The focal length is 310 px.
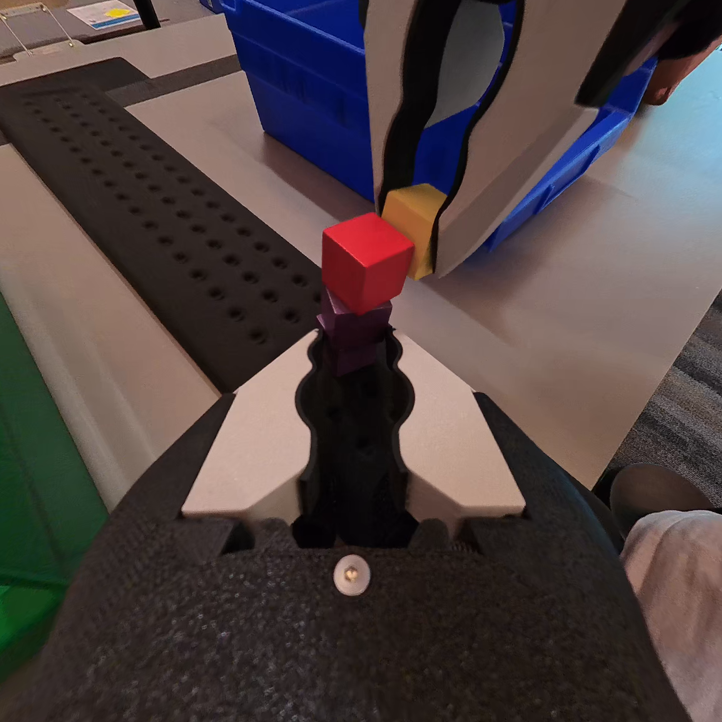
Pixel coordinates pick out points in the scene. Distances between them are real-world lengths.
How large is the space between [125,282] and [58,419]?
10.6 centimetres

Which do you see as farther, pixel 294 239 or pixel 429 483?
pixel 294 239

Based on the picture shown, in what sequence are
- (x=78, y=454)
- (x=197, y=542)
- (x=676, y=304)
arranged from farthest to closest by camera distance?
(x=676, y=304)
(x=78, y=454)
(x=197, y=542)

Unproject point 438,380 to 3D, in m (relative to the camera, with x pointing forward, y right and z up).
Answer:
(0.099, 0.025, -0.006)

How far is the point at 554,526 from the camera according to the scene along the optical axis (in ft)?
0.199

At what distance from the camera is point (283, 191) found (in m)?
0.282

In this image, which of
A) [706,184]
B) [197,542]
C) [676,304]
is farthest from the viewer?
[706,184]

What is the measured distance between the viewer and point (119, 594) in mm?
51

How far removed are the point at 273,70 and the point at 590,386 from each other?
34.1 centimetres

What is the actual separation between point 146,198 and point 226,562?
27.8 cm

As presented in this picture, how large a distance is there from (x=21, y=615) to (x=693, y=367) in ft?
6.841

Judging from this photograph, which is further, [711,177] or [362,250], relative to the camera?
[711,177]

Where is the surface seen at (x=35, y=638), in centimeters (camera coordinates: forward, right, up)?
(10.6, -11.1, -9.5)

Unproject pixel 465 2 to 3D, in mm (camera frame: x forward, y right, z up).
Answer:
(93, 32, 108)

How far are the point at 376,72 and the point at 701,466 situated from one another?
178.3 cm

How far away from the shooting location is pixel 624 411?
0.189 metres

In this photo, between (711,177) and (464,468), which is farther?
(711,177)

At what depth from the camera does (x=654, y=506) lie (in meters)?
1.046

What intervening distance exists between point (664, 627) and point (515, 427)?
23.9 cm

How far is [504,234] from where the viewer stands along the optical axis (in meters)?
0.218

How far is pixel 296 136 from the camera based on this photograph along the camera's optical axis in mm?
294

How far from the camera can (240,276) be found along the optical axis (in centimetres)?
20.1

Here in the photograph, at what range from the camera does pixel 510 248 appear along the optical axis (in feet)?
0.838
